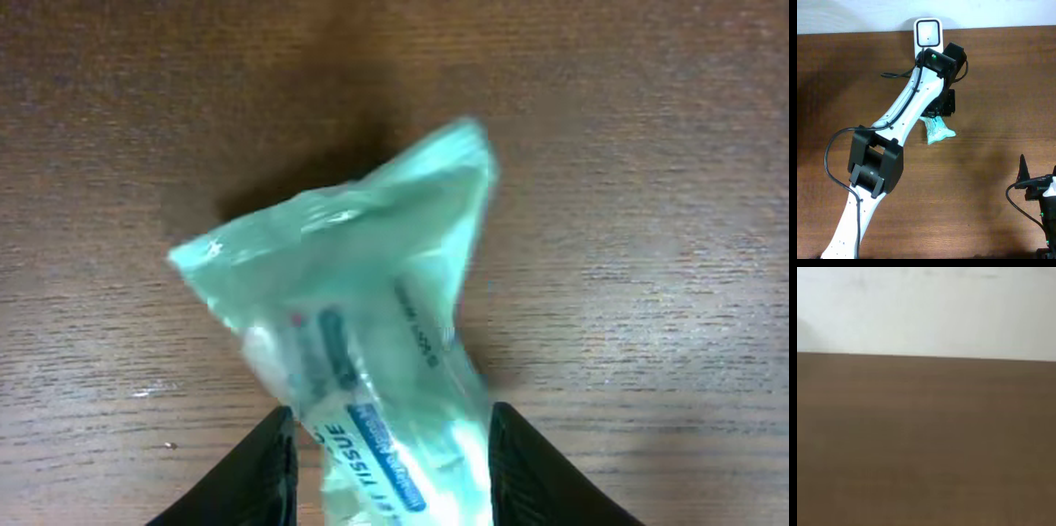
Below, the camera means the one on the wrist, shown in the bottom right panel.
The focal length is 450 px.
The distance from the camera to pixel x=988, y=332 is 618 mm.
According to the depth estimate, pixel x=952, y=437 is 453 mm from the camera.
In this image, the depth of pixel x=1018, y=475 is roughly 401 mm.
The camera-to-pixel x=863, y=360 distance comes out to 615 mm.
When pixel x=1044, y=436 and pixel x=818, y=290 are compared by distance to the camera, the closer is pixel x=1044, y=436.
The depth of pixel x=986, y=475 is 399 mm.
